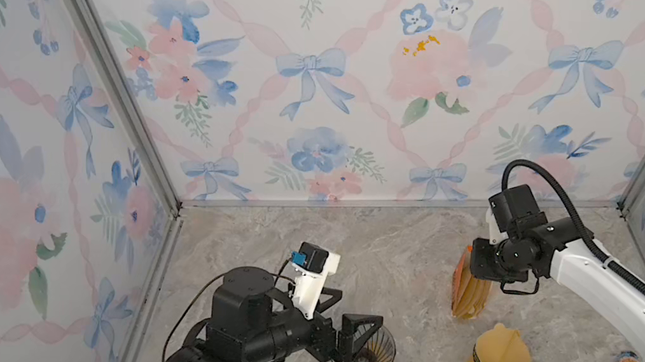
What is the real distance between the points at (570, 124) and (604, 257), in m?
0.640
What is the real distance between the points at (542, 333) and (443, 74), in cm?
59.4
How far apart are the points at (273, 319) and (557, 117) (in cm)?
84.0
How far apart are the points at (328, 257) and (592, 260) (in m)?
0.334
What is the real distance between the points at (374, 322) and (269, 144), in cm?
66.5
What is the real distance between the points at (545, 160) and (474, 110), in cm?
24.3
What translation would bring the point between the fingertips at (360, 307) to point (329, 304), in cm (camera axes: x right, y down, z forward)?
-4.7, -0.1, 2.4
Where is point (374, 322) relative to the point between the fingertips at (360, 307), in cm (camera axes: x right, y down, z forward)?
2.1, 1.5, -4.8
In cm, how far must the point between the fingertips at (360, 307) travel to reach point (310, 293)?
10.8
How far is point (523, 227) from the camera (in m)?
0.707
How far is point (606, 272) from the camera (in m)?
0.577
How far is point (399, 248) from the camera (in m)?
1.161
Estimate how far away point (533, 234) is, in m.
0.656
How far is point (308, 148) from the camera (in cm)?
116.4
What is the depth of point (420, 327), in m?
1.016
